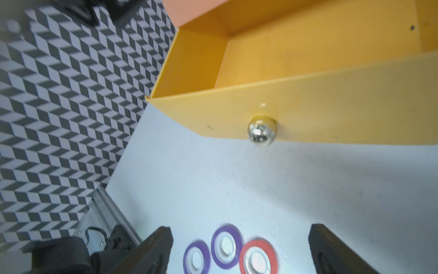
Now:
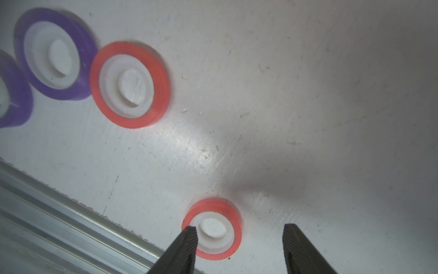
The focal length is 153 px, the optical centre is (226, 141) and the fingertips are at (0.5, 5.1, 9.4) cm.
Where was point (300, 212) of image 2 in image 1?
out of view
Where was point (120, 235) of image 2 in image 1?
out of view
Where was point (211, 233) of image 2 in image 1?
out of view
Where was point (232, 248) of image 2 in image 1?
out of view
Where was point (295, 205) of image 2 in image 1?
out of view
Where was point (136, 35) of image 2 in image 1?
[259, 235]
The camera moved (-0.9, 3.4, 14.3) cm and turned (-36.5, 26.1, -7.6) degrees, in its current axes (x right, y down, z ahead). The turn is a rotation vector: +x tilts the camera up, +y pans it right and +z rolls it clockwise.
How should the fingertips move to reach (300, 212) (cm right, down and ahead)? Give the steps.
Same point in image 1: out of view, so can't triangulate
Estimated depth: about 12.6 cm
Right of the camera: about 6.1 cm
Down from the camera: about 5.4 cm
Offset = (right, down, depth) - fingertips = (6.1, 5.4, 12.6) - (0.5, 5.1, 9.4) = (5.6, 0.3, 3.2) cm
Between the fingers? no
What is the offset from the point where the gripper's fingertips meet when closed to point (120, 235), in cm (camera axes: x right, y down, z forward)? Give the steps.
Same point in image 1: out of view, so can't triangulate
Estimated depth: about 14.0 cm
Right of the camera: about -9.8 cm
Down from the camera: about 8.0 cm
Offset = (right, down, depth) - fingertips = (-9.8, 8.0, 14.0) - (0.5, 5.1, 9.4) = (-10.3, 2.9, 4.6) cm
Between the fingers? no
